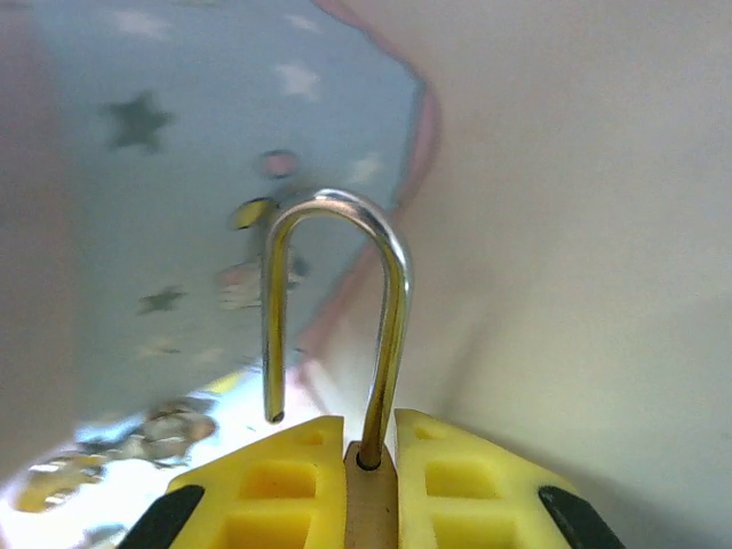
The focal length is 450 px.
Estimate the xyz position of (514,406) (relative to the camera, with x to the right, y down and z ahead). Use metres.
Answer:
(0.026, 0.023, 0.079)

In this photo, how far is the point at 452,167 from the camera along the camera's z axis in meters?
0.077

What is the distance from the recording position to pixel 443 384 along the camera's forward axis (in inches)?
3.56

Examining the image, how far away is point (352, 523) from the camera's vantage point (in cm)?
7.2

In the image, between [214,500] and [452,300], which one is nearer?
[214,500]

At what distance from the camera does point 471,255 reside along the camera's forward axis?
7.8 centimetres

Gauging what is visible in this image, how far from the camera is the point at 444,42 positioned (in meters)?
0.073

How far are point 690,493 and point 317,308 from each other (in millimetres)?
73

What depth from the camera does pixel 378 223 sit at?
70 mm

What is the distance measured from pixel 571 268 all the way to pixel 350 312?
0.050 meters

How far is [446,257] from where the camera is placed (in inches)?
3.25

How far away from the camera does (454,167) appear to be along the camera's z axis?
7.7cm

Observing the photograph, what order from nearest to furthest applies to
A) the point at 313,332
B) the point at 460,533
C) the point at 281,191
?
the point at 460,533 < the point at 281,191 < the point at 313,332

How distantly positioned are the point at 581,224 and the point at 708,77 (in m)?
0.022

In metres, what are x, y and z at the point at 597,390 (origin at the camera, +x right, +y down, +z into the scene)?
(0.035, 0.017, 0.067)

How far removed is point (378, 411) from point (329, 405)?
0.134 feet

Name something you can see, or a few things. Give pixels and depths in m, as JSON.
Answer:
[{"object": "padlock", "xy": [368, 503], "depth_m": 0.074}]

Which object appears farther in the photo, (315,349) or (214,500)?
(315,349)
